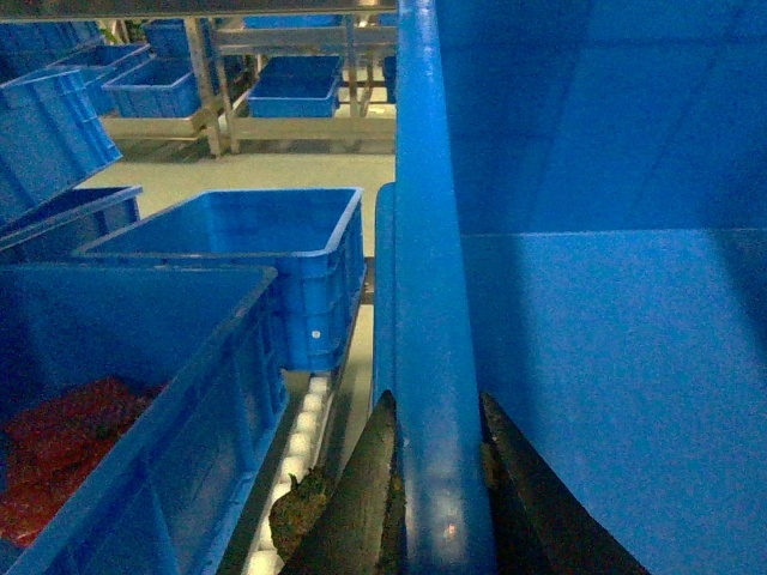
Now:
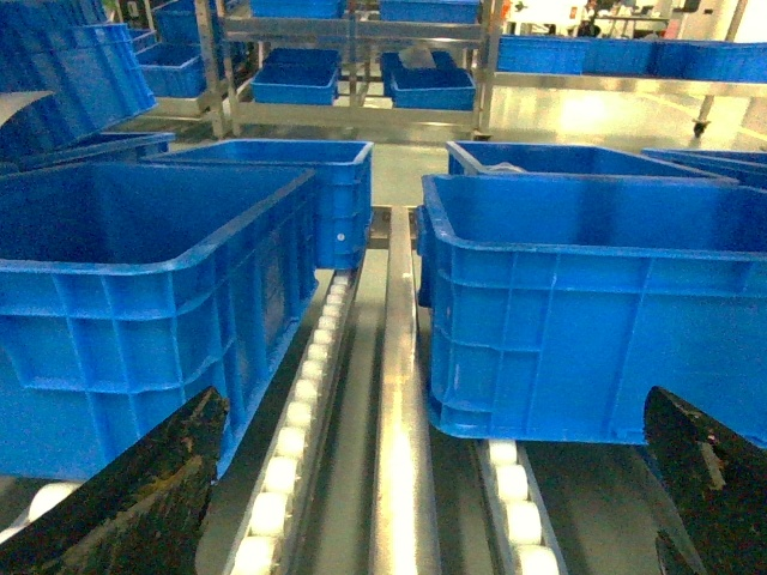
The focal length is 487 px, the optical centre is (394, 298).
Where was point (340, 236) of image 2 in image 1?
[315, 333]
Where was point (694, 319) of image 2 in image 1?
out of view
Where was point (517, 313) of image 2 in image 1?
out of view
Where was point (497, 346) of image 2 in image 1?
out of view
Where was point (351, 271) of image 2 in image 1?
[332, 372]
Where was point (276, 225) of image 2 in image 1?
[199, 402]
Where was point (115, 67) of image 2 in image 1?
[64, 125]
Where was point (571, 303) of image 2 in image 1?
out of view
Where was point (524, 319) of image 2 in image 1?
out of view
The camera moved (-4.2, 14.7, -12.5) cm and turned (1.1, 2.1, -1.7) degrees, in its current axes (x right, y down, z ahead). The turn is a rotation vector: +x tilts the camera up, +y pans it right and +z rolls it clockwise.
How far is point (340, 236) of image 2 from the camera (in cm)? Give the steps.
Same point in image 1: (315, 333)
Lens distortion: small
Corrected for the turn = (315, 333) rotated by (-1.1, -2.1, 1.7) degrees = (295, 340)
Disparity in y = 340 - 236 = 104 px
Pixels from centre = 340 - 298 = 42 px
Depth = (focal length * move down - pixels from centre * move ahead) / disparity = (487 * 14.7 - 42 * (-12.5)) / 104 = (7158.9 - (-525)) / 104 = 7683.9 / 104 = 73.9 cm
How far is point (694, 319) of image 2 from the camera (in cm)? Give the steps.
Same point in image 1: out of view, so can't triangulate
Depth: about 33.5 cm
